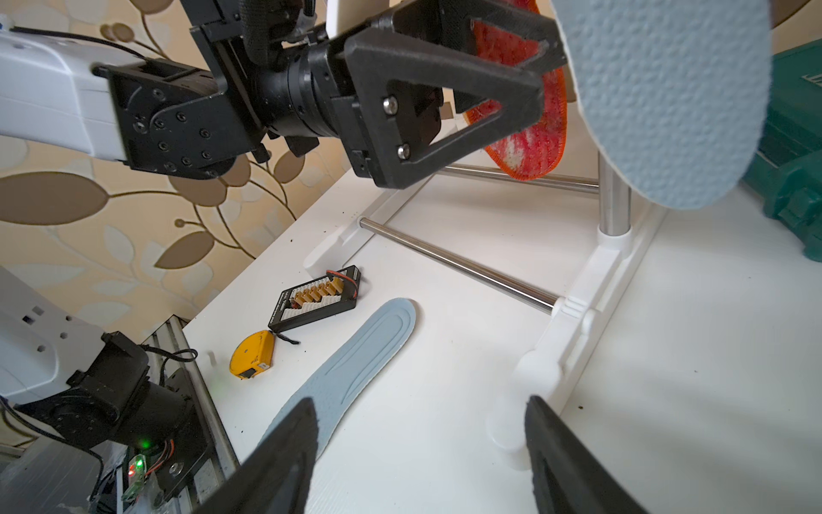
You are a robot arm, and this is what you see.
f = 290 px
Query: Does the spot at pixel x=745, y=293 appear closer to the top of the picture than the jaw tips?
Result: yes
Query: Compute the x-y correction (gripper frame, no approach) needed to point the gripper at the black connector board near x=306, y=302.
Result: left by 17.3 cm / down by 17.2 cm
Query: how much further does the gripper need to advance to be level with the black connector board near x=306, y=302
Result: 29.6 cm
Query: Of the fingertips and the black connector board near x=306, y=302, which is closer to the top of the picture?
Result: the black connector board near x=306, y=302
